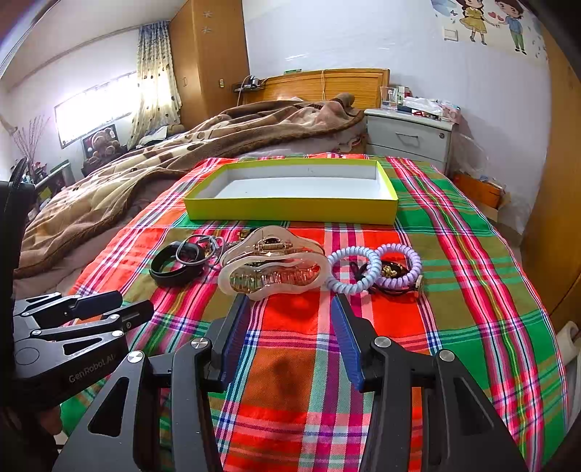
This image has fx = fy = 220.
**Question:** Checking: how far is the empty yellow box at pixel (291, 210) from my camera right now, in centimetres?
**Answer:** Looks like 25.8 centimetres.

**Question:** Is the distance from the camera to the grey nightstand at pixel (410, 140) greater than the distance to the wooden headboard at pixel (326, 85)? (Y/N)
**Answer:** N

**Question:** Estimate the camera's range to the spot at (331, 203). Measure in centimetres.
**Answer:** Close to 24.2 centimetres.

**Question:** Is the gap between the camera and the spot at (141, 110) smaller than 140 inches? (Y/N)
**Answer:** Y

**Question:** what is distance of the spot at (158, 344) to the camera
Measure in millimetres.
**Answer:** 144 millimetres or so.

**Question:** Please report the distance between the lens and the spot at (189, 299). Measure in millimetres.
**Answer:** About 182 millimetres.

